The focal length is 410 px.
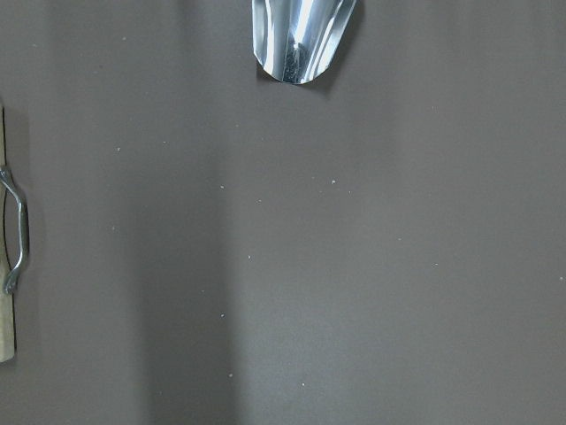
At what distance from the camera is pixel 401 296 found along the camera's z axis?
0.37m

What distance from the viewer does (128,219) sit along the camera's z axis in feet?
1.24

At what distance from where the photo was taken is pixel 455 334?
372 mm

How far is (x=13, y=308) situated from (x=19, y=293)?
15 mm

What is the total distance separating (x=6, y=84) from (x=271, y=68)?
0.818 feet

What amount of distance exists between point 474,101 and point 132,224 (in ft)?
1.09

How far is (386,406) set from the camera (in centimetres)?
37.3

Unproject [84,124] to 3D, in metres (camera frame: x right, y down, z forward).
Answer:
(-0.185, -0.080, 0.379)

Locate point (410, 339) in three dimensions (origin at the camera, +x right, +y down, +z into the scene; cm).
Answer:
(11.5, 11.7, 37.3)

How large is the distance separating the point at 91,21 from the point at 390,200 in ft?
1.06

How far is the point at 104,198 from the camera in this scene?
14.90 inches

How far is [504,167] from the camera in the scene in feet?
1.22

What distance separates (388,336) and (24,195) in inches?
14.22

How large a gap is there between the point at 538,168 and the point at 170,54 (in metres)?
0.35

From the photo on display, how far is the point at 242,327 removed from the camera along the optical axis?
1.232ft

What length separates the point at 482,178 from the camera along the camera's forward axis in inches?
14.62

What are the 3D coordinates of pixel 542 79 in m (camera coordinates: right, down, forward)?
(0.235, -0.120, 0.370)

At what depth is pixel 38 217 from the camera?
1.246ft
